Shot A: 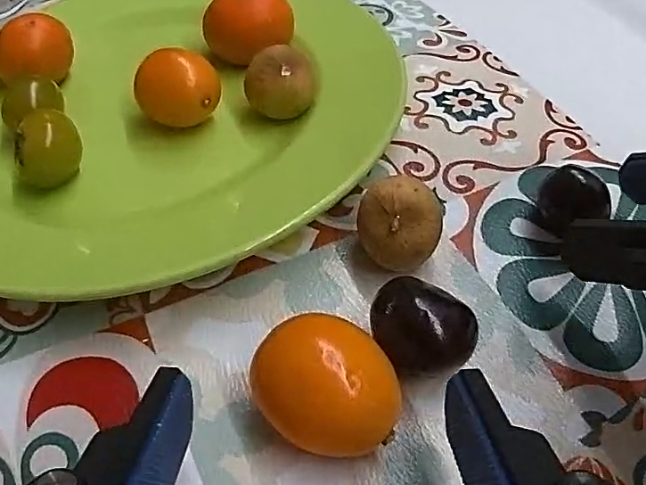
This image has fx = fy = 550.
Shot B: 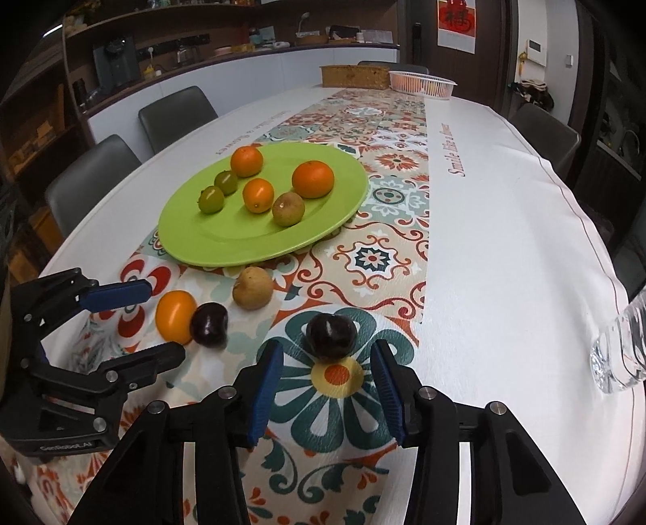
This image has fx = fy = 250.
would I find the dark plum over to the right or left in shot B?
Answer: left
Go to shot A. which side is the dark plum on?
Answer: right
